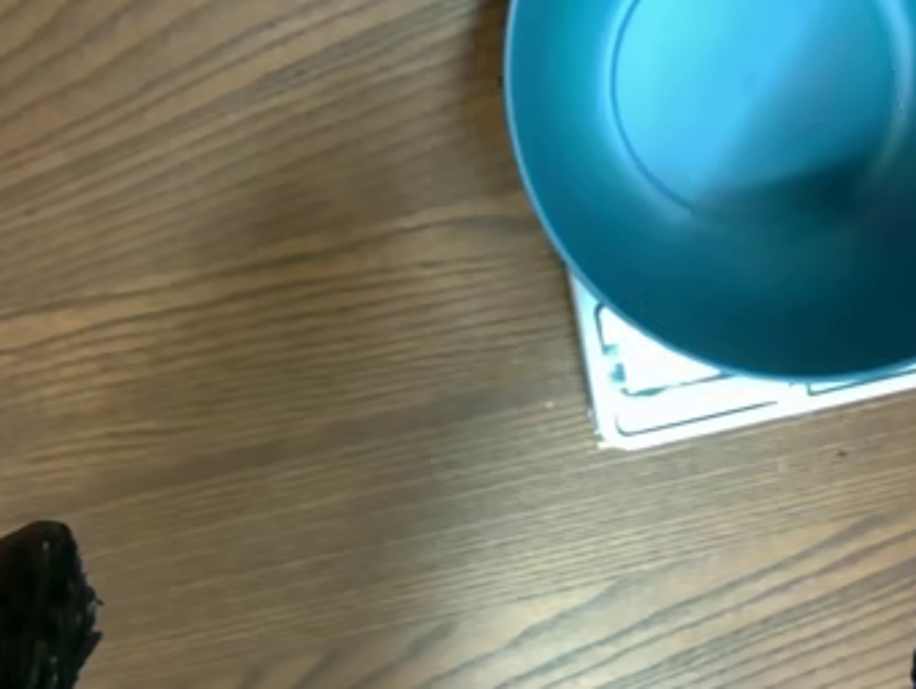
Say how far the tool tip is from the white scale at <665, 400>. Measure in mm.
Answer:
About 239 millimeters from the white scale at <665, 400>.
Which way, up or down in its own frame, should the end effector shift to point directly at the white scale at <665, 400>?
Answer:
Move down.
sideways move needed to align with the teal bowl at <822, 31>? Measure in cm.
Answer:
About 9.9 centimeters right, I think.
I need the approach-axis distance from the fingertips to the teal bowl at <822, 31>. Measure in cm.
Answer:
Around 22.0 centimeters forward.
